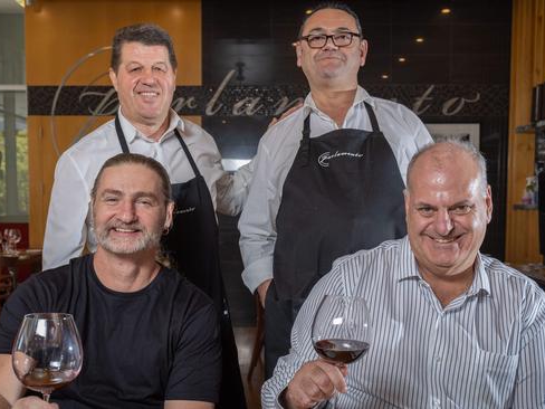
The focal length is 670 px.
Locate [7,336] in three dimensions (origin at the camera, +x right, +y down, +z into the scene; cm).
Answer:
(-68, 34, 172)

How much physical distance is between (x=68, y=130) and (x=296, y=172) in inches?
198

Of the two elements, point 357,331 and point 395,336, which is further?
point 395,336

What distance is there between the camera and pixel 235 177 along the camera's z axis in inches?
107

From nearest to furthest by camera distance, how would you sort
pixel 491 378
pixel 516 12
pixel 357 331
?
pixel 357 331 < pixel 491 378 < pixel 516 12

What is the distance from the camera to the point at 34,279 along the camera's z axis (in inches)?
72.3

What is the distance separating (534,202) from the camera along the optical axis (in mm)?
5329

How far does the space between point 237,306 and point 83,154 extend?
4.54m

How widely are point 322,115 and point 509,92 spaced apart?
479 centimetres

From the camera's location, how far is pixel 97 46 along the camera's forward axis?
22.1ft

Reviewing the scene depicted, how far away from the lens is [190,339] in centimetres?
181

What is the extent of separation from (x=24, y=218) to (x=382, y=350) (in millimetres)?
6652

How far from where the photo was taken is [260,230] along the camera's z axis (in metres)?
2.42

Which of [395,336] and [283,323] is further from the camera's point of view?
[283,323]

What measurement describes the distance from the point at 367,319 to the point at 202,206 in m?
1.18

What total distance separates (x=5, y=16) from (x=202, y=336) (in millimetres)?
7011

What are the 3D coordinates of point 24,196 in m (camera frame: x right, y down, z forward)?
(-2.79, -0.09, 7.51)

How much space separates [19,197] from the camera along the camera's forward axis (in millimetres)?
7525

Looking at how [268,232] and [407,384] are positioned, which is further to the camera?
[268,232]

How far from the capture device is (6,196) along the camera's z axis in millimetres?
7562

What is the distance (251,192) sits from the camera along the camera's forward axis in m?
2.49

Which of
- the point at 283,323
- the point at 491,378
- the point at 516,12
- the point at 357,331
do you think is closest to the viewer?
the point at 357,331

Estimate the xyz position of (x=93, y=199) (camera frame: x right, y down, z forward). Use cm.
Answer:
(-52, -1, 195)
